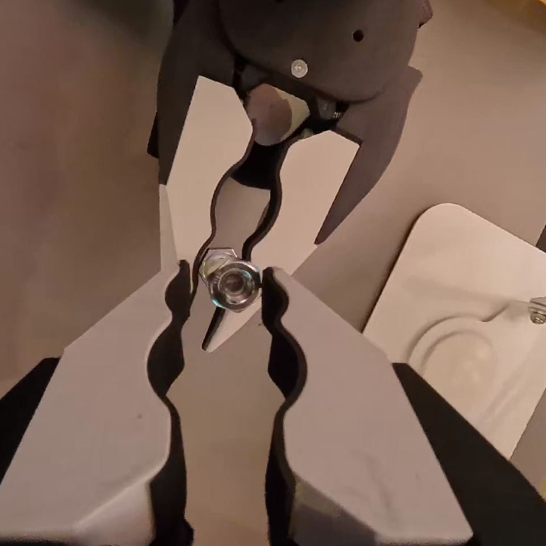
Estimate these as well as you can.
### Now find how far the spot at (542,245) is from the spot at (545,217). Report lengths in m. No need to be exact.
0.02 m

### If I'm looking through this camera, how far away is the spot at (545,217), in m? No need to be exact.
0.39 m

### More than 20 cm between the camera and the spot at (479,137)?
Yes

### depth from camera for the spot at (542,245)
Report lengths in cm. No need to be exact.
39 cm

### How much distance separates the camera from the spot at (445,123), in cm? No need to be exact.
37 cm

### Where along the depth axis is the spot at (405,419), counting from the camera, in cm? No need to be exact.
8 cm

